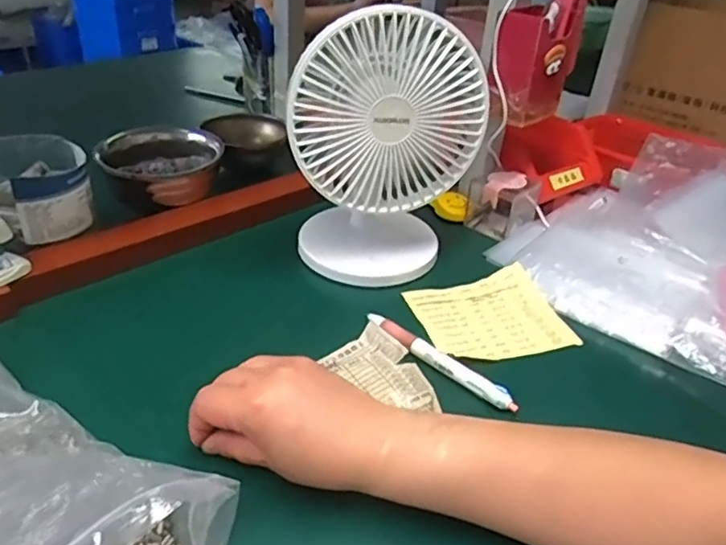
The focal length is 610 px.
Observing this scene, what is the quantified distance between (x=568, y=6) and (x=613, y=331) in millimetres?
308

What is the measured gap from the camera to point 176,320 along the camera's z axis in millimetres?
592

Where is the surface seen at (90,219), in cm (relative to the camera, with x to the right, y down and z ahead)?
(-25.3, -4.9, 56.7)

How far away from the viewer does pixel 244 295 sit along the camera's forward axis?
23.17 inches

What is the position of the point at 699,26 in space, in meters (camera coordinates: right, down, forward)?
(0.470, -0.343, 0.857)

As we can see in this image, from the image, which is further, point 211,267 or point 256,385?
point 211,267

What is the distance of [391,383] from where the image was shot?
0.436m

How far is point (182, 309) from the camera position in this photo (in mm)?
592

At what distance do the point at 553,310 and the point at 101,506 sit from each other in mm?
384

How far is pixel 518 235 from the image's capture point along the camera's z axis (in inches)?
25.18

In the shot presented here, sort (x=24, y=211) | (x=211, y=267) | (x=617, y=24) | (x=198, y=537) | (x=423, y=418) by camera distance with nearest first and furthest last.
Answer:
(x=198, y=537)
(x=423, y=418)
(x=24, y=211)
(x=211, y=267)
(x=617, y=24)

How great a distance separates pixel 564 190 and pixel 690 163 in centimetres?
14.5

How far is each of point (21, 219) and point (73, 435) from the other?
0.231 meters

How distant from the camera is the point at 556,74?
23.51 inches

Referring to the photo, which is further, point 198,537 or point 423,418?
point 423,418

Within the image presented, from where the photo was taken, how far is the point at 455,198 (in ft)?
2.237

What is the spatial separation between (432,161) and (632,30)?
473 mm

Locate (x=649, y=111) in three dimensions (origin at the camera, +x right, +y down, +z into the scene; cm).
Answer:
(42.8, -24.1, 91.7)

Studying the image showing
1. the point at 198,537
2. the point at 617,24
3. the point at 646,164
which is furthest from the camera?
the point at 617,24

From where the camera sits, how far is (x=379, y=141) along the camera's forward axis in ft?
1.658

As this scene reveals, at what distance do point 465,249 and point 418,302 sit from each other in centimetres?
14.9

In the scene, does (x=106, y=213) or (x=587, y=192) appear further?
(x=587, y=192)

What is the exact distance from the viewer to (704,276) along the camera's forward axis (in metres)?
0.551
